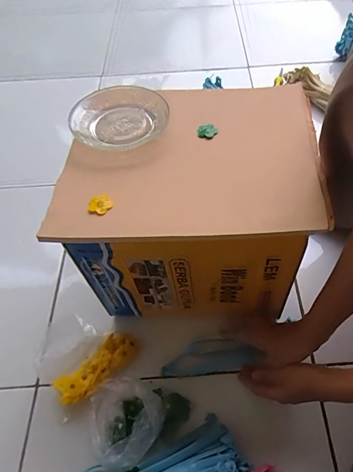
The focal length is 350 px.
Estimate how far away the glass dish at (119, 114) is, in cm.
41.5
